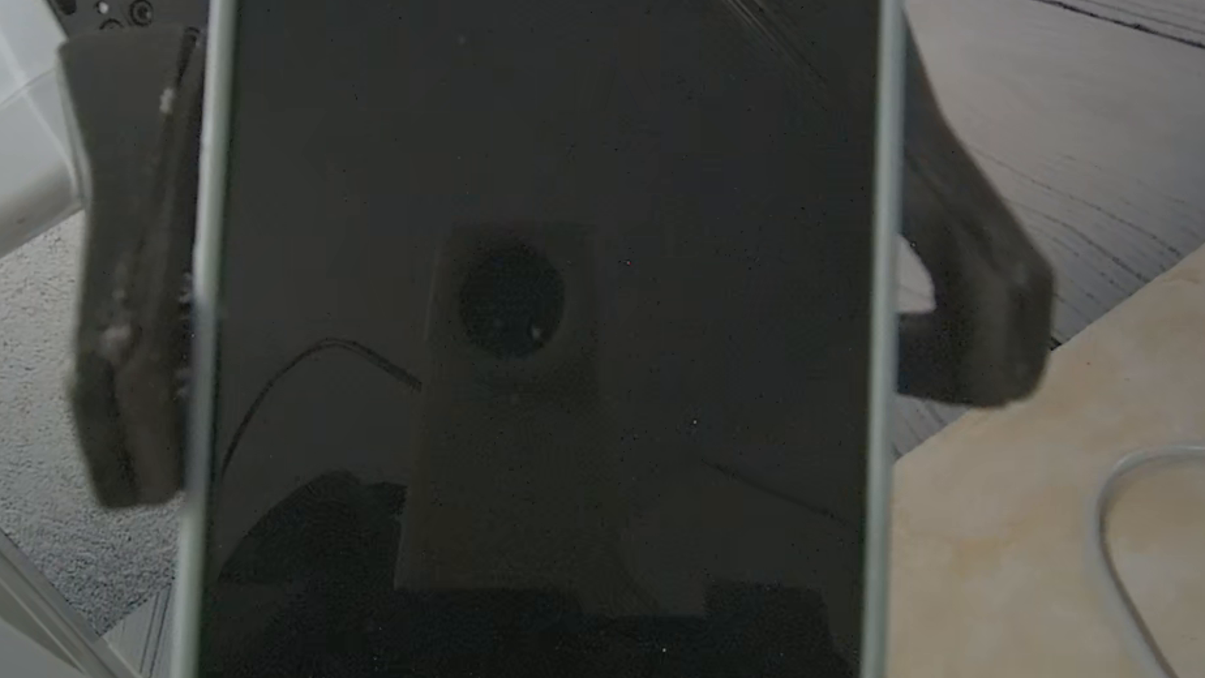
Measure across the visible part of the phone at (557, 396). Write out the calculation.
Real size: about 7.0 cm
Edge pixels: (191, 383), (881, 409)
Size in the image = sqrt((881 - 191)^2 + (409 - 383)^2) = 690 px
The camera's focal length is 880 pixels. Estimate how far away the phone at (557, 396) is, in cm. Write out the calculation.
Depth = focal length * real size / size in the image = 880 * 7.0 / 690 = 8.9 cm
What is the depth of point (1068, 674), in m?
0.373
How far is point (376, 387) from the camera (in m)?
0.089
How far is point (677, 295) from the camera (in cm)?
8.8
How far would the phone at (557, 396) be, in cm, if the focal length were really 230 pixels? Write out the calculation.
Depth = focal length * real size / size in the image = 230 * 7.0 / 690 = 2.3 cm
